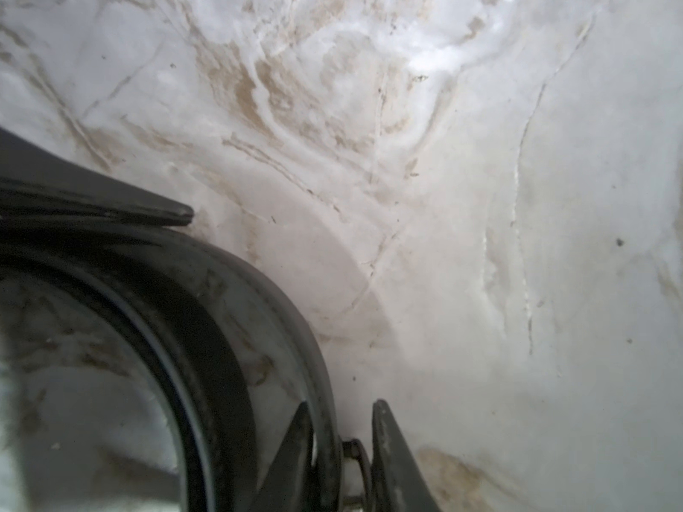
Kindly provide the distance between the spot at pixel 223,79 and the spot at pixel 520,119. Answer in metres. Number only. 0.122
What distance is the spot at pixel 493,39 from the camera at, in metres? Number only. 0.118
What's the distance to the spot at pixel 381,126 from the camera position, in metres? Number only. 0.115
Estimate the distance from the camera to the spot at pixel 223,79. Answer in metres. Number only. 0.118
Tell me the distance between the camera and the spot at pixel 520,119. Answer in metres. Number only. 0.115
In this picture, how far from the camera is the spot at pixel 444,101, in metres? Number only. 0.116
